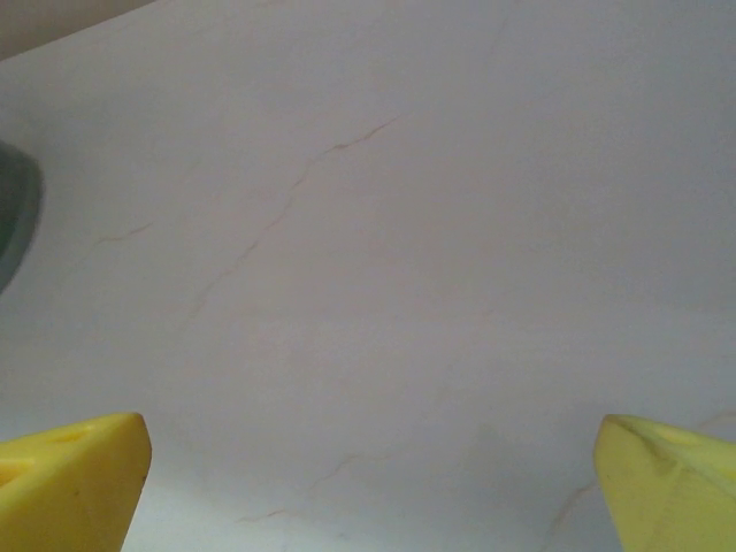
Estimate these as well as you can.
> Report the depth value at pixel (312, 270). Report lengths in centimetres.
Around 30.7 cm
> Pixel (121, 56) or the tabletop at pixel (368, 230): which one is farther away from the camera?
Pixel (121, 56)
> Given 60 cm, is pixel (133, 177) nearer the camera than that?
Yes
